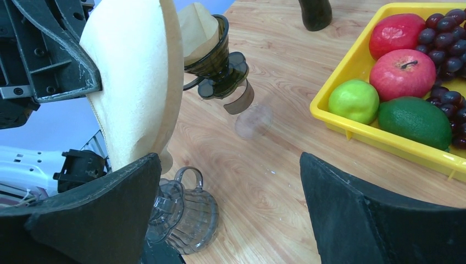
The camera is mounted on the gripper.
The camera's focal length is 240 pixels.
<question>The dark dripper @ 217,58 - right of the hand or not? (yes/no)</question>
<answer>No</answer>
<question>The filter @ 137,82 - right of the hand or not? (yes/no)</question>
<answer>No</answer>
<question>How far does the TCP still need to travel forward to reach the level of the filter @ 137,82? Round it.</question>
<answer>2 cm</answer>
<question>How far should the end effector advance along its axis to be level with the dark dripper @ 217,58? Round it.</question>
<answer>20 cm</answer>
